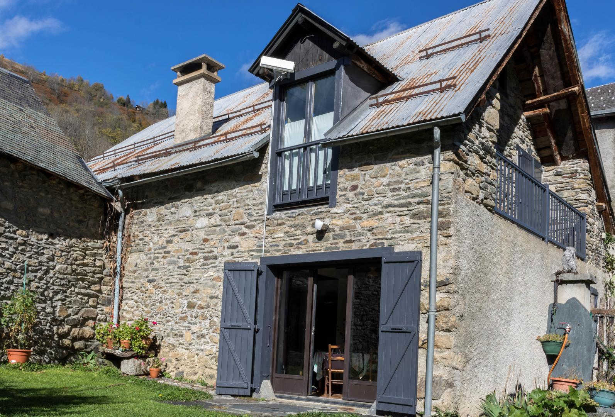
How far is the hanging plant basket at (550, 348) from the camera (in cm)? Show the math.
Opposite edges: (540, 342), (562, 342)
Physical size ≈ 34.3 cm
Apparent size = 562 - 540 = 22 px
Focal length ≈ 620 px
Depth = focal length · physical size / apparent size = 620 · 34.3 / 22 = 966.6 cm
